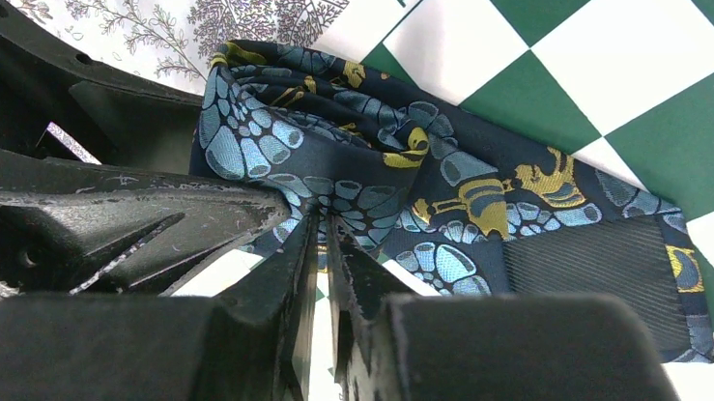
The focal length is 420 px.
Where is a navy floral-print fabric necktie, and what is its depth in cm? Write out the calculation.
Position in the image: (499, 219)
Edge pixels: (197, 129), (694, 258)
Span in pixels = sqrt((694 - 197)**2 + (258 - 129)**2) = 513 px
Real span ~ 16.4 cm
Depth = focal length * real span / span in pixels = 420 * 16.4 / 513 = 13.4 cm
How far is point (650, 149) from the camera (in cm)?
12.8
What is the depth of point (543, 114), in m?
0.14
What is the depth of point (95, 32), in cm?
24.4
